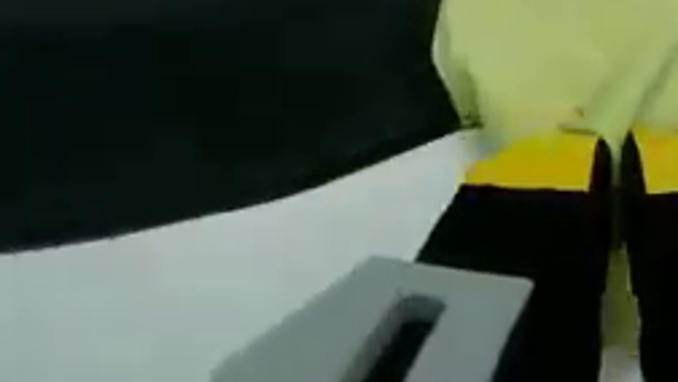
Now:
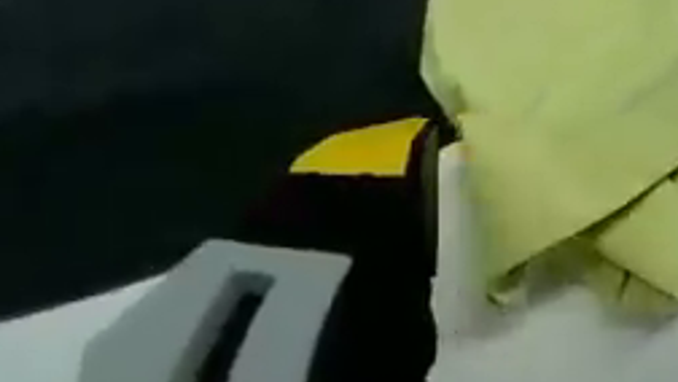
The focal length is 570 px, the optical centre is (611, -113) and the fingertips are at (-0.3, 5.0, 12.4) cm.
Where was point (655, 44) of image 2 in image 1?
out of view
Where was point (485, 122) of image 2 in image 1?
[494, 110]
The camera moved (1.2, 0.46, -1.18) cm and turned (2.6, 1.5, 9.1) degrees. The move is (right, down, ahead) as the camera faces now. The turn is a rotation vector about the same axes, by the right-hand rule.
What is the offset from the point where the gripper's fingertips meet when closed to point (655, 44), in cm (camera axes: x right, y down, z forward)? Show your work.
In image 1: out of view, so can't triangulate
Depth by eye ≈ 21.4 cm
Right of the camera ≈ 1.7 cm
Down from the camera ≈ 6.1 cm
Offset = (right, down, depth) - fingertips = (1.7, 6.1, 21.4) - (-0.3, 5.0, 12.4) = (2.0, 1.1, 9.0) cm
Between the fingers? no
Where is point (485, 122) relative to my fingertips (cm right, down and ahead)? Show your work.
In image 1: (494, 110)
Lens distortion: large, but it has little effect on this depth
Without the rotation = (494, 110) rotated by (-2.6, -1.5, -9.1) degrees = (516, 159)
Shift in y = 159 - 122 = 37 px
Pixels from centre = 159 - (-113) = 272 px
Depth = (focal length × move down - pixels from centre × move ahead) / shift = (570 × 0.46 - 272 × (-1.18)) / 37 = (262.2 - (-320.96)) / 37 = 583.16 / 37 = 15.8 cm
Right of the camera ≈ -3.8 cm
Down from the camera ≈ 7.1 cm
Offset = (right, down, depth) - fingertips = (-3.8, 7.1, 15.8) - (-0.3, 5.0, 12.4) = (-3.5, 2.1, 3.4) cm
Between the fingers? no
